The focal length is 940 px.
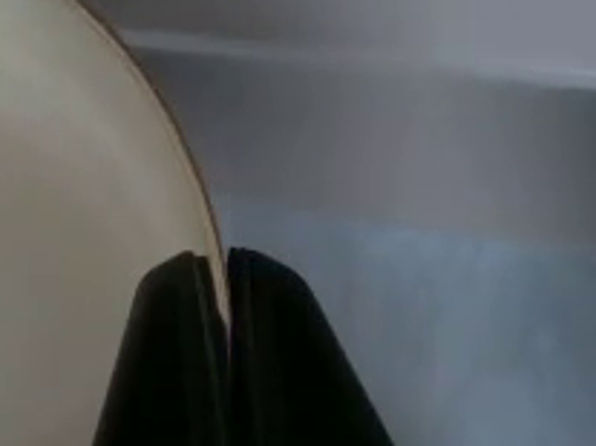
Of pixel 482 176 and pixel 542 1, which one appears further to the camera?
pixel 482 176

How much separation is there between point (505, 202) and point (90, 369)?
0.514 metres

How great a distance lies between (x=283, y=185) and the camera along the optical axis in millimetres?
660

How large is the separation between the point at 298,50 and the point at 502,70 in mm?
77

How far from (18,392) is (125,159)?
43 mm

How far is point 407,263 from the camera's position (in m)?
0.730

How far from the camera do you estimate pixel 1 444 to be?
0.151 meters

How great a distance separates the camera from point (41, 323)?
6.01 inches

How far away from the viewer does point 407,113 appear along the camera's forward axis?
65.0 centimetres

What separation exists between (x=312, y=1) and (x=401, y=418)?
42.7 centimetres

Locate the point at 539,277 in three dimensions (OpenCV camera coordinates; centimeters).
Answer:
(17.1, 4.2, 71.1)

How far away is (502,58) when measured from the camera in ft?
1.201

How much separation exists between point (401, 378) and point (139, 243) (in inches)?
23.75

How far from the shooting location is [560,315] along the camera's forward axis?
2.341 feet

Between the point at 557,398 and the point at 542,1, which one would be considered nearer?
the point at 542,1

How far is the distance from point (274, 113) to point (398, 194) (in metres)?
0.101

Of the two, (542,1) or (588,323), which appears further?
(588,323)

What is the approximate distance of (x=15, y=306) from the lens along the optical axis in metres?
0.154

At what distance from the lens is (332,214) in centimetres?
66.2

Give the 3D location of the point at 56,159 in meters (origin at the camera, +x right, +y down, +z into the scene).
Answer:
(-0.040, -0.010, 0.154)

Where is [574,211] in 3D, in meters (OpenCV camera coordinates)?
(0.170, -0.005, 0.627)
